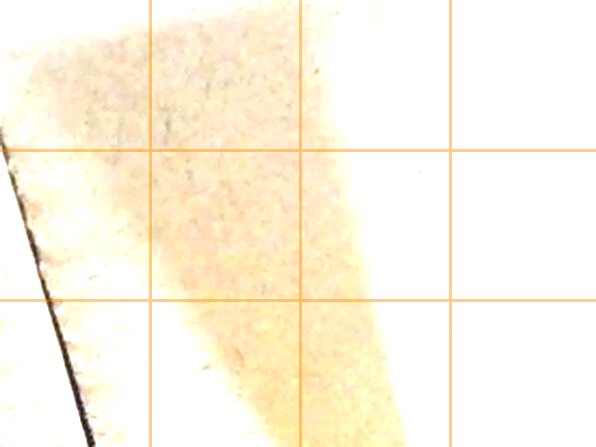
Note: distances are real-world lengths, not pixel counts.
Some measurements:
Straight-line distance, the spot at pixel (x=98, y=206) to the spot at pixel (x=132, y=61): 0.4 inches.
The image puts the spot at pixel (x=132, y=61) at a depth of 2.4 inches.
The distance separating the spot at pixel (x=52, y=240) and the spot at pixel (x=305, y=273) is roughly 0.8 inches.
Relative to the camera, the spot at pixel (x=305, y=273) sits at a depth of 2.8 inches.
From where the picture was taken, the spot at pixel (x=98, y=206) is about 2.5 inches away.
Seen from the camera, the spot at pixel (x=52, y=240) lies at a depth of 2.5 inches.
